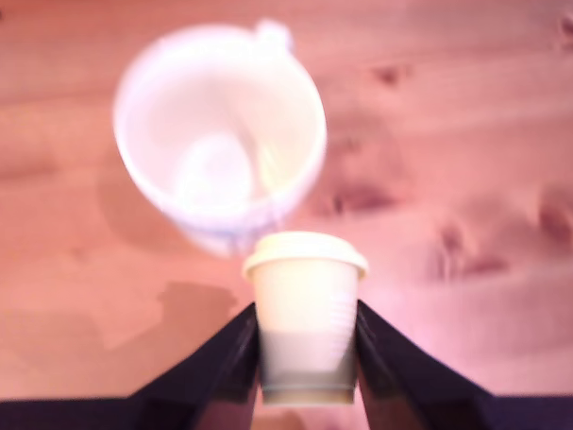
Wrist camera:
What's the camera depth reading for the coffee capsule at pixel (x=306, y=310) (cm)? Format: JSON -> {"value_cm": 11.0}
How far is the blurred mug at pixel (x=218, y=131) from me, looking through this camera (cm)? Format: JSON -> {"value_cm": 24.7}
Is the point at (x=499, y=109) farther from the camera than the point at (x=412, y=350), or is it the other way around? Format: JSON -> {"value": "point at (x=499, y=109)"}
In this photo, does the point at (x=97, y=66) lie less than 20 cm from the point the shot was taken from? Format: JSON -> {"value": false}
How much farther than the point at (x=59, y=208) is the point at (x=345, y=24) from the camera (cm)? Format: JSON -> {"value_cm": 5.5}
